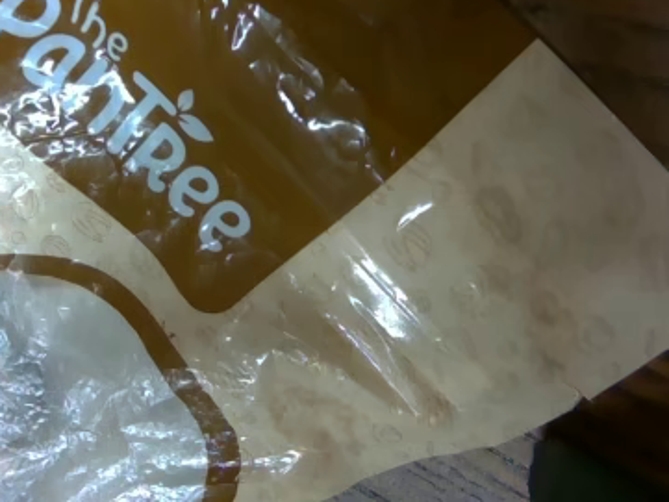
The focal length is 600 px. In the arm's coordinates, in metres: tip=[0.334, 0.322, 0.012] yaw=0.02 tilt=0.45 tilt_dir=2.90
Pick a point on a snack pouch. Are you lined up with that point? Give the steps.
Snack pouch: at (210, 226)
Where the gripper would land: (278, 416)
Offset right in the picture: about -0.011 m
Offset up in the picture: about 0.033 m
Picture right, in the arm's axes = (cos(yaw), sin(yaw)) = (cos(0.02), sin(0.02)) = (1.000, 0.020)
Picture up, in the arm's axes = (-sin(yaw), cos(yaw)) = (-0.020, 1.000)
Move = offset right * picture right + offset up * picture up = -0.011 * (1.000, 0.020) + 0.033 * (-0.020, 1.000) = (-0.012, 0.033) m
Goal = tip + move = (0.334, 0.322) + (-0.012, 0.033) = (0.322, 0.355) m
Distance to move = sqrt((-0.012)^2 + 0.033^2) = 0.035 m
Lined up (within 0.02 m)? 0.035 >= 0.02, so no
